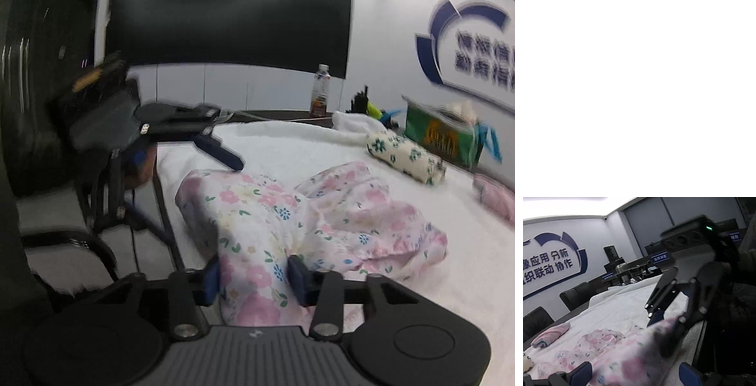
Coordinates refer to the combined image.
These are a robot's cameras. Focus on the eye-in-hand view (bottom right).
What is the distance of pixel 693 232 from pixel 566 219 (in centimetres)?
400.1

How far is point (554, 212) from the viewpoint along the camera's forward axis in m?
2.993

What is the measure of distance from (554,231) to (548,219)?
1.063 feet

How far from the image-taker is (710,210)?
11.737 feet

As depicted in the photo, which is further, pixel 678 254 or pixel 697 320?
pixel 678 254

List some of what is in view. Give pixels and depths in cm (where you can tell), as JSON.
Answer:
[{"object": "folded pink cloth", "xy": [552, 335], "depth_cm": 53.2}, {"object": "pink floral garment", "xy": [614, 360]}, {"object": "white towel-covered table", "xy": [618, 309]}]

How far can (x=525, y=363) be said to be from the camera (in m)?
0.337

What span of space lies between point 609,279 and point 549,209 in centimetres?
301.5

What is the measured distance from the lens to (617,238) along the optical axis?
453.5cm

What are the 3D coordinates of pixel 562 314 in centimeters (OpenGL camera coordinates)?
(-144.8, -37.8, -284.2)

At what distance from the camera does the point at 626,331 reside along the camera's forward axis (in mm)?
361

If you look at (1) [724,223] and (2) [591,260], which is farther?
(2) [591,260]

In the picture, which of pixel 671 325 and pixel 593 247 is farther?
pixel 593 247

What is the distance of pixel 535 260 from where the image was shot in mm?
2603

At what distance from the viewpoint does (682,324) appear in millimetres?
188

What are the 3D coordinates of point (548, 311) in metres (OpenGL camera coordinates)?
(-1.618, -0.292, -2.631)

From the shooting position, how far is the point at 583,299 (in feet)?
6.314

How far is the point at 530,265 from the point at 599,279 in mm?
1434
